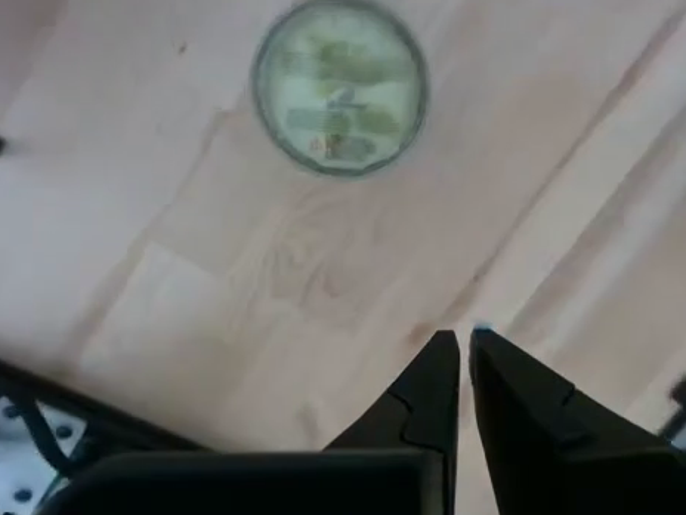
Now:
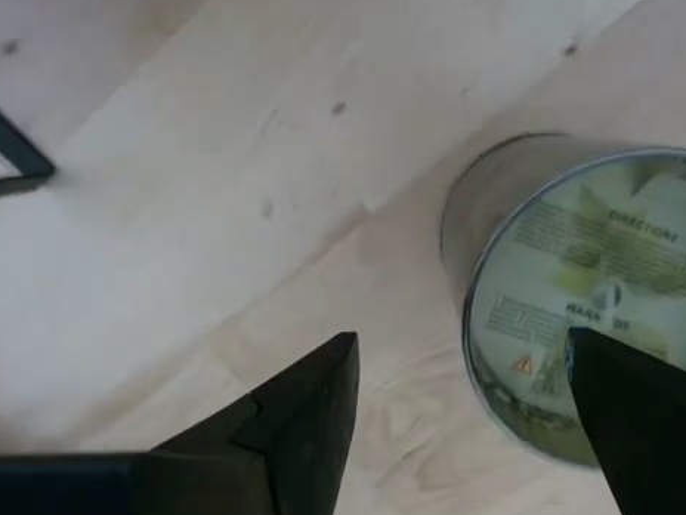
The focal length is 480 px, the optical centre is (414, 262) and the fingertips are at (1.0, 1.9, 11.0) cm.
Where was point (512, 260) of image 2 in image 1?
[286, 87]
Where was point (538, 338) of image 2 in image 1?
[318, 127]
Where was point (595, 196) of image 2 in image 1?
[316, 39]
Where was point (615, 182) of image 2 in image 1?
[322, 27]
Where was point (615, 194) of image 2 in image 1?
[325, 34]
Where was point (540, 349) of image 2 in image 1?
[322, 134]
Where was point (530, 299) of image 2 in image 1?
[304, 106]
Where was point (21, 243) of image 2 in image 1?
out of view
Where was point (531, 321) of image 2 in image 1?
[311, 118]
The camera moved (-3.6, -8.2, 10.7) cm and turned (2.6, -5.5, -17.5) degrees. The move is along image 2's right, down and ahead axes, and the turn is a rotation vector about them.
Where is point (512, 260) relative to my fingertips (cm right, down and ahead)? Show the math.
Same point in image 1: (286, 87)
Lens distortion: small
Corrected for the turn = (286, 87) rotated by (-2.6, 5.5, 17.5) degrees = (388, 91)
Parallax in y = 91 - 260 = -169 px
Pixels from centre = 91 - 262 = -171 px
Depth = (focal length · move down - pixels from centre · move ahead) / parallax = (480 · (-8.2) - (-171) · 10.7) / (-169) = (-3936 - (-1829.7)) / (-169) = -2106.3 / (-169) = 12.5 cm
Right of the camera = (x - centre x) · depth / focal length = (512 - 414) · 12.5 / 480 = 2.6 cm
Down from the camera = (y - centre y) · depth / focal length = (260 - 262) · 12.5 / 480 = -0.1 cm
Offset = (right, down, depth) - fingertips = (2.6, -0.1, 12.5) - (1.0, 1.9, 11.0) = (1.6, -2.0, 1.5) cm
Would closing now pinch that exact spot? no
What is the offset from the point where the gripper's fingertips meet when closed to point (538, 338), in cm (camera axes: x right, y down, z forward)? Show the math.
Same point in image 1: (318, 127)
Lens distortion: small
Corrected for the turn = (318, 127) rotated by (-2.6, 5.5, 17.5) degrees = (406, 136)
Parallax in y = 136 - 338 = -202 px
Pixels from centre = 136 - 262 = -126 px
Depth = (focal length · move down - pixels from centre · move ahead) / parallax = (480 · (-8.2) - (-126) · 10.7) / (-202) = (-3936 - (-1348.2)) / (-202) = -2587.8 / (-202) = 12.8 cm
Right of the camera = (x - centre x) · depth / focal length = (538 - 414) · 12.8 / 480 = 3.3 cm
Down from the camera = (y - centre y) · depth / focal length = (338 - 262) · 12.8 / 480 = 2.0 cm
Offset = (right, down, depth) - fingertips = (3.3, 2.0, 12.8) - (1.0, 1.9, 11.0) = (2.3, 0.1, 1.8) cm
Would closing now pinch that exact spot? no
